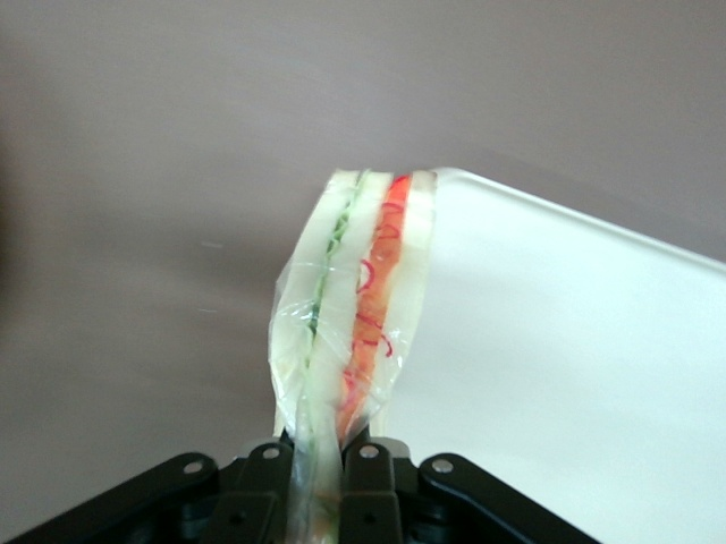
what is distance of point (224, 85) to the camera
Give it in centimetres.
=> around 25.5 centimetres
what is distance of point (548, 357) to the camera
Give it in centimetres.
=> around 31.2 centimetres
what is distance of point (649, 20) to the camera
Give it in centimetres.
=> around 27.0 centimetres
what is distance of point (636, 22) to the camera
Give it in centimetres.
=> around 26.9 centimetres
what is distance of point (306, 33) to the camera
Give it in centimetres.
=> around 25.3 centimetres
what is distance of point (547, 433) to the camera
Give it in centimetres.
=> around 32.6 centimetres
